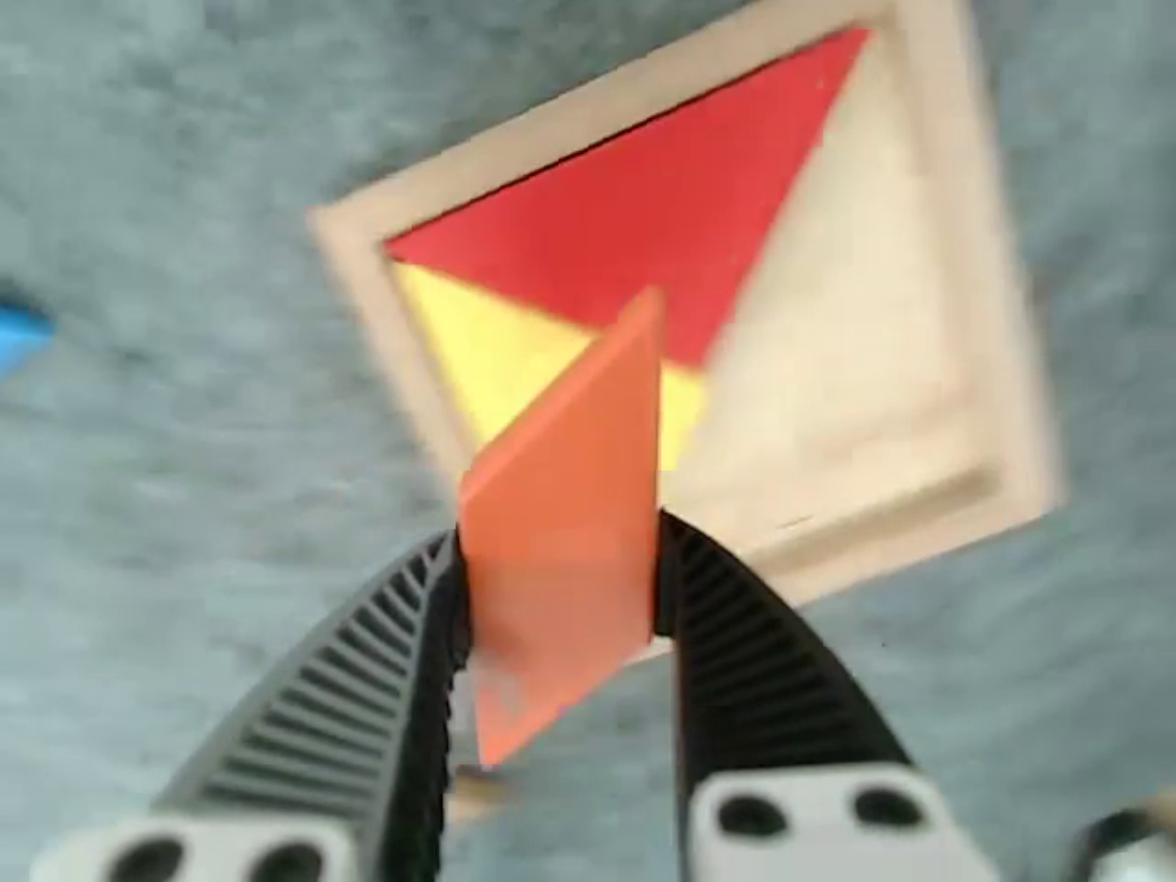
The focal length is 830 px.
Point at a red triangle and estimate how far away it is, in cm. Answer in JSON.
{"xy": [667, 206], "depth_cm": 15.7}
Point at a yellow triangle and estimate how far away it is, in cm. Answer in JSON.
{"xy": [500, 350], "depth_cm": 17.0}
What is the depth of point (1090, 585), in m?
0.203
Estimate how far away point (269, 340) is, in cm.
17.3
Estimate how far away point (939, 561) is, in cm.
19.6
